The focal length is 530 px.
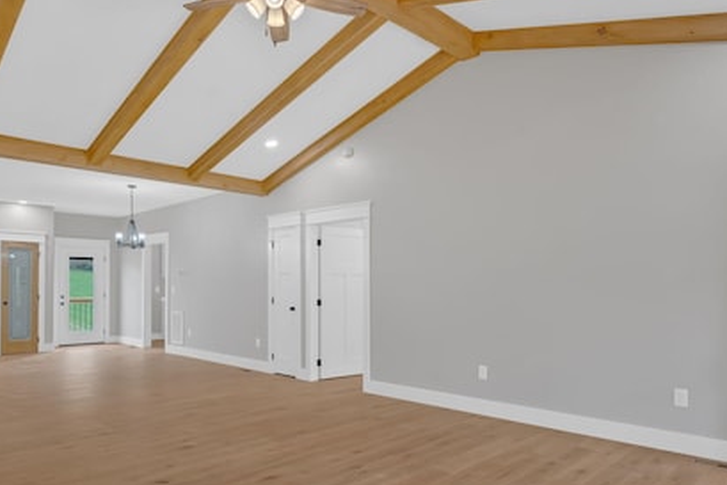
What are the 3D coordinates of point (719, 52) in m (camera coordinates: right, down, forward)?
(2.49, -1.32, 4.02)

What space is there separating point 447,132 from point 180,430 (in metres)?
3.77

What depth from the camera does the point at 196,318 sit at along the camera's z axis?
871 cm

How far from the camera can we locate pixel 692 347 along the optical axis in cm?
391

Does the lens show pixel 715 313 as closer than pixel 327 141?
Yes

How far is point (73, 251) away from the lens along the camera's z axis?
34.6 feet

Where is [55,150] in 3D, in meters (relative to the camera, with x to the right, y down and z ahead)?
(-3.33, -0.99, 5.75)

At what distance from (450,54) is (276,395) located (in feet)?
12.9

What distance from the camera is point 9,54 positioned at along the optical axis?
4.32 meters

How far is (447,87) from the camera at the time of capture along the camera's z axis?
556cm

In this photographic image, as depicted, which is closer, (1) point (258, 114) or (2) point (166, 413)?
(2) point (166, 413)

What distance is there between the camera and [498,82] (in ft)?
16.9

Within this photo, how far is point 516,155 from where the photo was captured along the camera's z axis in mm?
4977

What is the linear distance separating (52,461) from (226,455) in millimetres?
1187

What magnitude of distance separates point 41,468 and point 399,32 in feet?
14.9

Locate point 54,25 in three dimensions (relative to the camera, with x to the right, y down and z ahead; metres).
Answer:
(-2.37, -1.64, 4.14)

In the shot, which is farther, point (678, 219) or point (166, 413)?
point (166, 413)

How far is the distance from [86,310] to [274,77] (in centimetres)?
789

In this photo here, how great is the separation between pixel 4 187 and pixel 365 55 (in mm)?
6052

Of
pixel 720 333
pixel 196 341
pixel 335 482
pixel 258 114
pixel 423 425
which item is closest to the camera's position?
pixel 335 482

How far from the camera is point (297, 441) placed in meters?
4.01

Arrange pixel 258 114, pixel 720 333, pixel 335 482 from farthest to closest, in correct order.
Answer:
pixel 258 114 > pixel 720 333 > pixel 335 482

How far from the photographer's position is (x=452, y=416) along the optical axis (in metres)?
4.88
